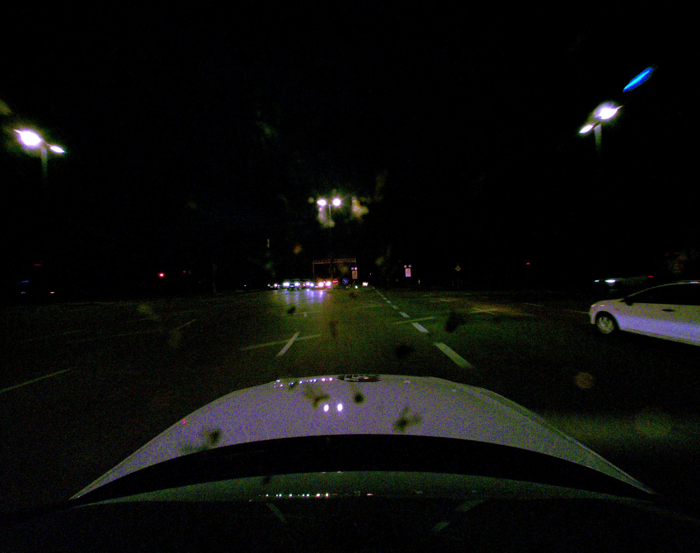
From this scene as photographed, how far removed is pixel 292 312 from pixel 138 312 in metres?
8.36

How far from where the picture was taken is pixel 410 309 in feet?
41.5

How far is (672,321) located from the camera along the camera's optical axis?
5.19 m

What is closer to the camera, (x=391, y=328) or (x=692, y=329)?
(x=692, y=329)

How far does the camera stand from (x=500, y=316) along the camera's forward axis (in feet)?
32.8

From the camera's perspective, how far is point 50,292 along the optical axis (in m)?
31.7

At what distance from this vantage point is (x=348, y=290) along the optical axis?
3258 cm

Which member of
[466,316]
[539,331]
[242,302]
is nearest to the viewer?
[539,331]

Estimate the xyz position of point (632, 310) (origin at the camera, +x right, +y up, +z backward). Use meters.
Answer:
(6.29, -0.80, -5.94)

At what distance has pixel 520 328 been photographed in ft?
25.2

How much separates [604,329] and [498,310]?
5.31m

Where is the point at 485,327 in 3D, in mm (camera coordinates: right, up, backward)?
(3938, -1560, -7873)

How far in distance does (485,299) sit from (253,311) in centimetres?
1462

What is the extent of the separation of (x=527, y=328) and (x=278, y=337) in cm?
714

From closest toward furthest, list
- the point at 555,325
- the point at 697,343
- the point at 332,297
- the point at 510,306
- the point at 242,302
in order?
the point at 697,343, the point at 555,325, the point at 510,306, the point at 242,302, the point at 332,297

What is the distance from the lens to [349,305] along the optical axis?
1527 centimetres

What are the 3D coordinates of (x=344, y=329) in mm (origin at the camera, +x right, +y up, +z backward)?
(-312, -1616, -7829)

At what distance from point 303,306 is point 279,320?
15.8ft

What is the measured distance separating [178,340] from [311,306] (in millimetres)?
8486

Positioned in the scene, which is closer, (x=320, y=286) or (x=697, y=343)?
(x=697, y=343)

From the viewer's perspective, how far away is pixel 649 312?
18.4 feet

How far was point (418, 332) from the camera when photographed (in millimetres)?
7315

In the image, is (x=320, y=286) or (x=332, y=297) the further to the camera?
(x=320, y=286)
